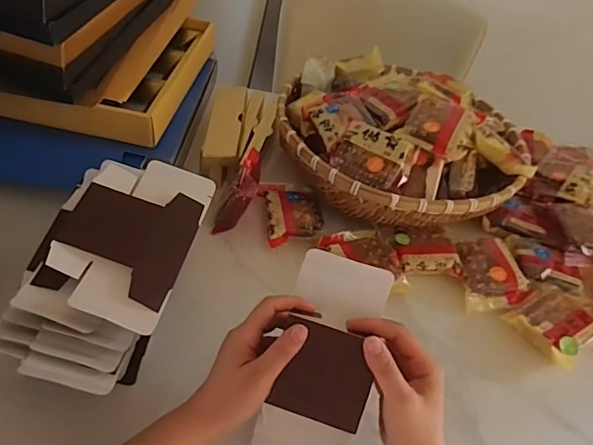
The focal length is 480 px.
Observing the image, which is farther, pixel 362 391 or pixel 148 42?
pixel 148 42

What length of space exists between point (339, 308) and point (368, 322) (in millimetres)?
30

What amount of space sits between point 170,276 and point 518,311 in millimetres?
425

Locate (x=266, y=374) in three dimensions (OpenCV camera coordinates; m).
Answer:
(-0.028, 0.131, 0.413)

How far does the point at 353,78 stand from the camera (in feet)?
2.627

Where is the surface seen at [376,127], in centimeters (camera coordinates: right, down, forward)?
(10.3, -12.6, 65.6)

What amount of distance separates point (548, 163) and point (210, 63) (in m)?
0.556

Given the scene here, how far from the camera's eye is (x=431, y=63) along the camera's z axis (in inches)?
42.33

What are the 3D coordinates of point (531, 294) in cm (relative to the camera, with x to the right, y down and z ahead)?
(28.7, 8.9, 64.1)

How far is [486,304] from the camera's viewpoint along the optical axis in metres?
0.637

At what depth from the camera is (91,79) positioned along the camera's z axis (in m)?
0.600

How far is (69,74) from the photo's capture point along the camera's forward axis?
21.77 inches

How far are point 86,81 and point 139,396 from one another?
407 mm

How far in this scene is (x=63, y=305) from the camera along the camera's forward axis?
41.9 cm

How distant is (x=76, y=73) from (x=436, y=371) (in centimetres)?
52.3

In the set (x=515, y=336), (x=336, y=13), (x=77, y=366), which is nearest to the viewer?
(x=77, y=366)

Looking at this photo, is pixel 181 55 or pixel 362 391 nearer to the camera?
pixel 362 391

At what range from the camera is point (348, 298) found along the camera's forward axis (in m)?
0.466

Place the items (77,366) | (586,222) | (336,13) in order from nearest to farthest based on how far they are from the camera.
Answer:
(77,366) < (586,222) < (336,13)

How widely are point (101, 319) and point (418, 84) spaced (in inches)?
20.81

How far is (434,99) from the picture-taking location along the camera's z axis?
2.234 feet

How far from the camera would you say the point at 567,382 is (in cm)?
58.6

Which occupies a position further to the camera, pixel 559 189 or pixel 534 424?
pixel 559 189
